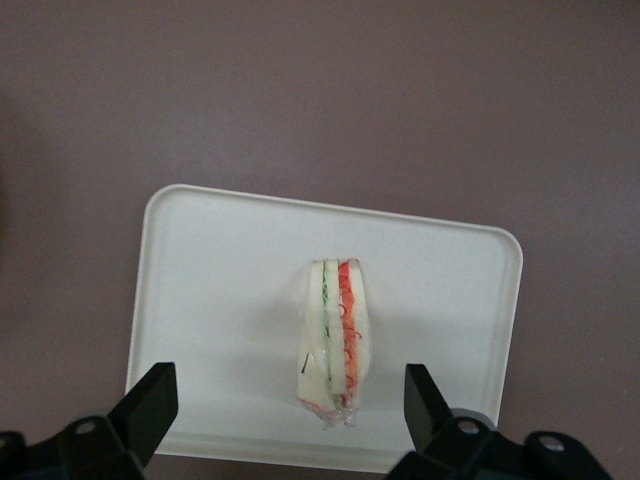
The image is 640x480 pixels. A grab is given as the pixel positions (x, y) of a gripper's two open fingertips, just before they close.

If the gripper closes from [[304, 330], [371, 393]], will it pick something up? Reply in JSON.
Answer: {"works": false, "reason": "slips"}

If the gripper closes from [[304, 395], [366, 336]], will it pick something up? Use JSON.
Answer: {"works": false, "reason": "slips"}

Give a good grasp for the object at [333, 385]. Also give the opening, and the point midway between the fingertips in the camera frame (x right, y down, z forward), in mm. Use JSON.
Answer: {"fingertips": [[296, 355], [379, 366]], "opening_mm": 72, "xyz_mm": [13, 99, 331]}

